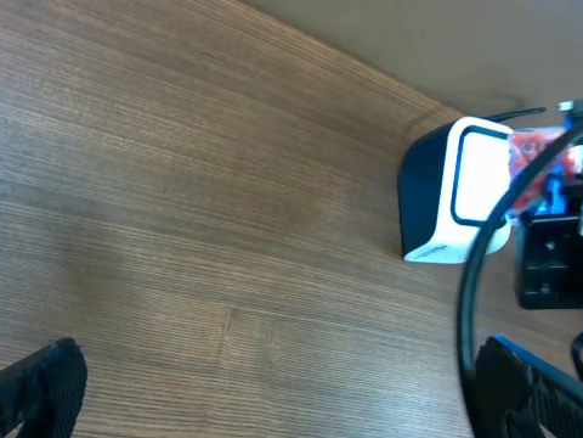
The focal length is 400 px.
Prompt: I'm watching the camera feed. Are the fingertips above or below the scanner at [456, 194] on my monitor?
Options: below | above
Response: below

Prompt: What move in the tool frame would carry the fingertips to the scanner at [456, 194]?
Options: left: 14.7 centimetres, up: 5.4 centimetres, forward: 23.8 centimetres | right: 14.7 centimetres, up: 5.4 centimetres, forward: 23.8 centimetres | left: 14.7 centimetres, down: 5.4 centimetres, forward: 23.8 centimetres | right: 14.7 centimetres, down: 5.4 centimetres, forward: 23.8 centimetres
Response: right: 14.7 centimetres, down: 5.4 centimetres, forward: 23.8 centimetres

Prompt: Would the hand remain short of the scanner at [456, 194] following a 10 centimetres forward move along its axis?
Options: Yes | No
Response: Yes

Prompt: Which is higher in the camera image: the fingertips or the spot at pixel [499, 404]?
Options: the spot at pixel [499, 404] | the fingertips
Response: the fingertips

